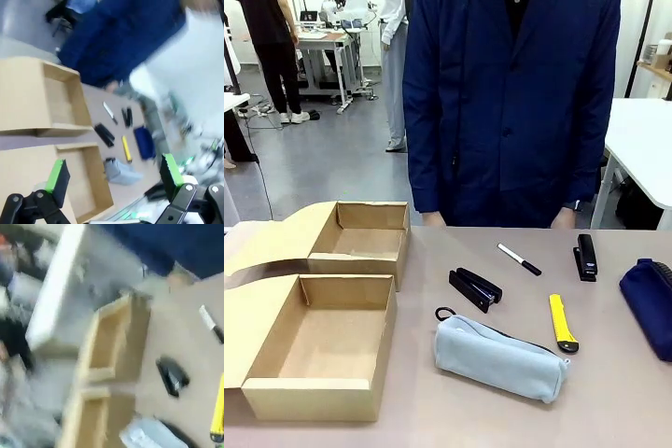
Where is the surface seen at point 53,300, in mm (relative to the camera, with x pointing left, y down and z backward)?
(405, -254, -2080)

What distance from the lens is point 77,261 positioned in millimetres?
2170

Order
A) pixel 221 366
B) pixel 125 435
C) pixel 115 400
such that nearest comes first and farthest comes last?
pixel 221 366, pixel 125 435, pixel 115 400

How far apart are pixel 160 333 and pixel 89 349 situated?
0.281 m

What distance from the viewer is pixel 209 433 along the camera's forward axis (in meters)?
0.572

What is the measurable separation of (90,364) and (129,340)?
0.189 m

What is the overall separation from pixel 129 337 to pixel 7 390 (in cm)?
183.8

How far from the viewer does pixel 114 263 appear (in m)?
3.514

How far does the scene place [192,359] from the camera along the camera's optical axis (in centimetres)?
69.9

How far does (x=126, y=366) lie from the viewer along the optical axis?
0.850 m

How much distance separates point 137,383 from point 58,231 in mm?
5636

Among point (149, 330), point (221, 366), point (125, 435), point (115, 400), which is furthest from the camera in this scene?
point (149, 330)

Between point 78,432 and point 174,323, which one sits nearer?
point 174,323

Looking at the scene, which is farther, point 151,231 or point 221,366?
point 151,231

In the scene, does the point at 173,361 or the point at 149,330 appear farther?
the point at 149,330

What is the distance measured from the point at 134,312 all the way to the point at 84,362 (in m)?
0.263

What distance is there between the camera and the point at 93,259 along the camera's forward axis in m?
3.591

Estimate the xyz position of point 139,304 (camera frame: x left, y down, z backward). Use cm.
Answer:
(-8.2, -9.6, -91.1)

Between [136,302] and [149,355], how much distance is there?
0.551 ft

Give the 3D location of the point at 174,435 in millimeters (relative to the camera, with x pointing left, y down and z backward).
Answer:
(-138, 216, -627)

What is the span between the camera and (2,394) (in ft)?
7.916

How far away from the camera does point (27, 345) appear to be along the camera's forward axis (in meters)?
2.599

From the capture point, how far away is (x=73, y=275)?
2121 mm
